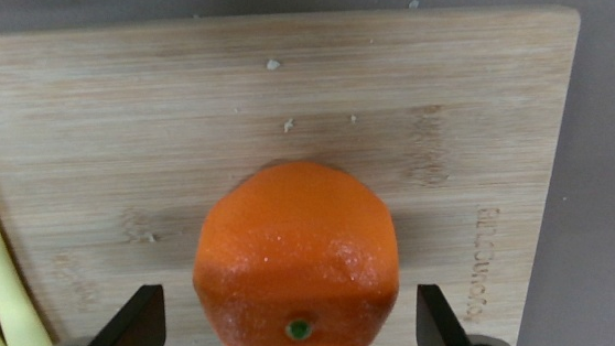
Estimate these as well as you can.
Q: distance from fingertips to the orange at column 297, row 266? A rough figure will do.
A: 4 cm in a straight line.
